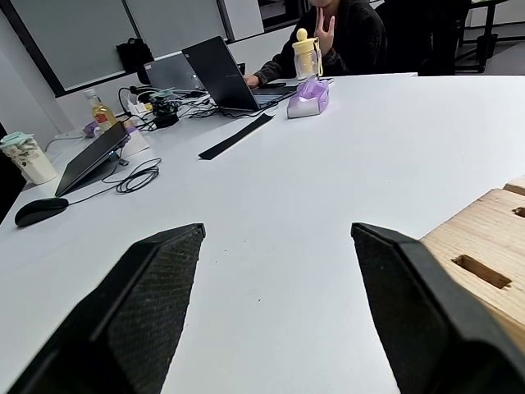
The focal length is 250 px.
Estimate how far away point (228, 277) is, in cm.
28.0
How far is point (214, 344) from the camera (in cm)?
22.2
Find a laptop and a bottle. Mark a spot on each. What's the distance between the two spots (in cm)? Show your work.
Laptop: at (208, 53), depth ≈ 78.8 cm
Bottle: at (308, 66), depth ≈ 80.0 cm
Offset in the image plane ≈ 32.0 cm
Depth offset = 80.0 - 78.8 = 1.2 cm
Straight-line distance = √(offset in the image plane² + depth offset²) = √(32.0² + 1.2²) = 32.0 cm
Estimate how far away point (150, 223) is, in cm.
41.5
